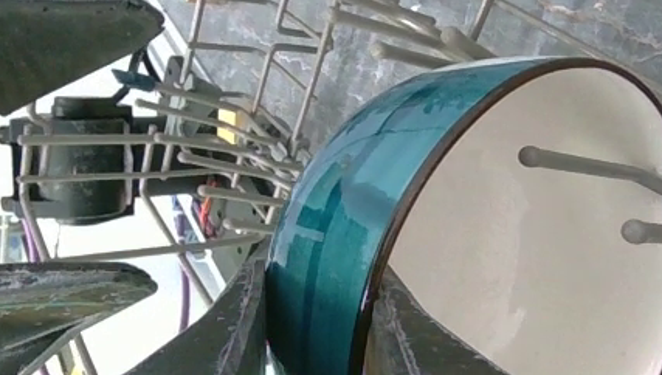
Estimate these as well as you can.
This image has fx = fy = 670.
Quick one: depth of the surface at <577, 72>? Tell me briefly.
The surface at <577, 72> sits about 15.2 centimetres away.
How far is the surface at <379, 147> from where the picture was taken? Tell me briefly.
13.3 centimetres from the camera.
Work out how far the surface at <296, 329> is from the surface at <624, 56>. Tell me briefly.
Roughly 18.8 centimetres.
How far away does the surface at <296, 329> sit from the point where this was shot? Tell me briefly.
Roughly 13.2 centimetres from the viewpoint.
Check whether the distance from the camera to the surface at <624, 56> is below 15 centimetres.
No
